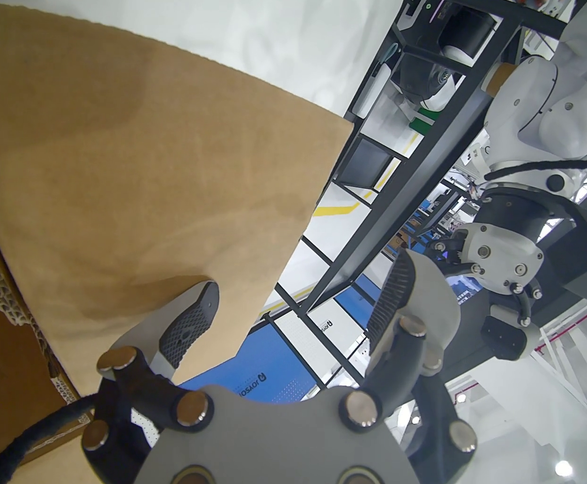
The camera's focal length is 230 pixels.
- depth to point <152, 6>: 5.8 in
- distance camera to point <298, 392>: 92.0 in
- point <395, 60> → point <298, 392> length: 107.7 in
- point <445, 76> to point <56, 477> straight line: 56.7 in
- estimated depth of point <56, 477>: 5.3 in
- point <395, 60> camera distance: 25.2 in
